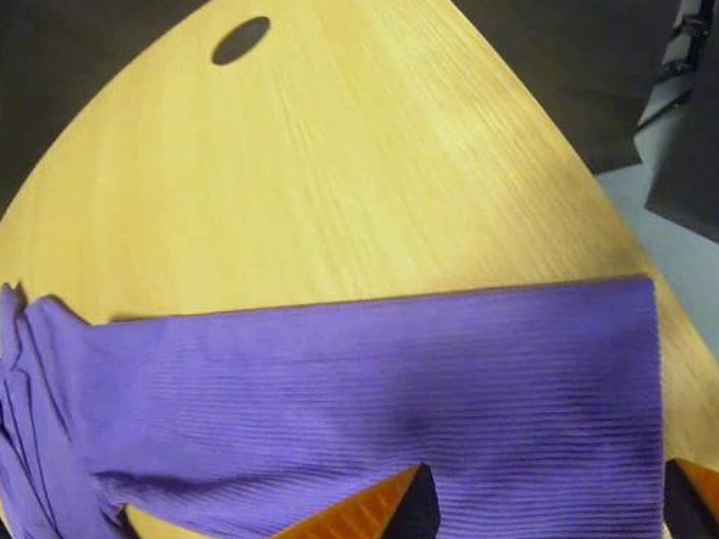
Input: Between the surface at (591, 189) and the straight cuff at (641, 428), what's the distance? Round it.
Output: 0.11 m
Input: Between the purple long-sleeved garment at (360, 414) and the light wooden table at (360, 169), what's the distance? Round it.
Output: 0.12 m
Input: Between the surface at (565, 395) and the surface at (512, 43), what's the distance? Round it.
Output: 0.57 m
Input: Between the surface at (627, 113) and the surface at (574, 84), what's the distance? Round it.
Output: 0.15 m
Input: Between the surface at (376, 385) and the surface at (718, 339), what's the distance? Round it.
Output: 0.85 m
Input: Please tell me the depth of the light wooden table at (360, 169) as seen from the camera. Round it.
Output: 0.22 m
